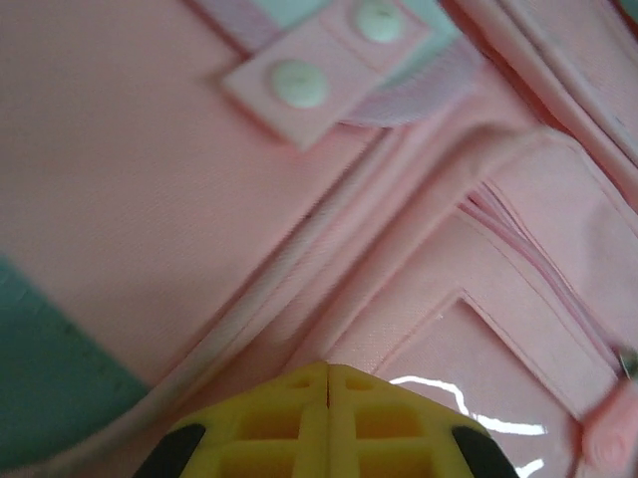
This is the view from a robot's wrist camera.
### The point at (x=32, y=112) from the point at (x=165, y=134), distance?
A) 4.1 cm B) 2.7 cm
B) 2.7 cm

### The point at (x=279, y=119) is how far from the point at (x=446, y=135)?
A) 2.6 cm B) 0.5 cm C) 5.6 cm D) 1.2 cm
C) 5.6 cm

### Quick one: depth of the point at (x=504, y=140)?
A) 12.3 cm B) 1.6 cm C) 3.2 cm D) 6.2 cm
A) 12.3 cm

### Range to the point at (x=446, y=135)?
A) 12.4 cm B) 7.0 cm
A) 12.4 cm

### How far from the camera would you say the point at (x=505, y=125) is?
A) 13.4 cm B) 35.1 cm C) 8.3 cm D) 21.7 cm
A) 13.4 cm

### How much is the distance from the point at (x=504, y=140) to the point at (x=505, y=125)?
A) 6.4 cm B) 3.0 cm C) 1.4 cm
C) 1.4 cm

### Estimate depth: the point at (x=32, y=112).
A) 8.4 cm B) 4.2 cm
A) 8.4 cm

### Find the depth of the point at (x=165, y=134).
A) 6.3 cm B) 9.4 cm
B) 9.4 cm

